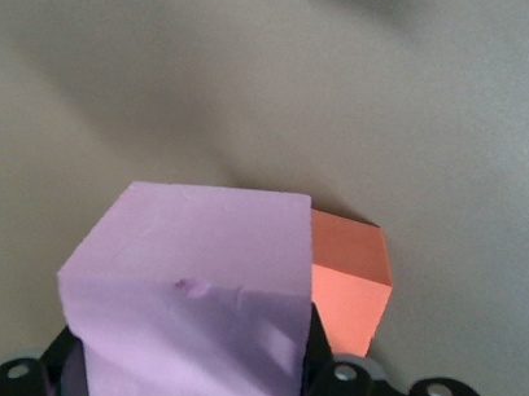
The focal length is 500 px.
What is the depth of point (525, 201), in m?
0.266
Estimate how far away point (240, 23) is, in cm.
26.6
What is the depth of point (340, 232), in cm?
27.3
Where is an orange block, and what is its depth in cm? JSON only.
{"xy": [352, 271], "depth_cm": 23.8}
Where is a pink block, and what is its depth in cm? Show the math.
Position in the image: (184, 287)
Opposite edges: (66, 319), (309, 319)
Size in the image = 309 - 66 = 243 px
Real size ~ 6.1 cm
Depth = focal length * real size / size in the image = 500 * 6.1 / 243 = 12.6 cm
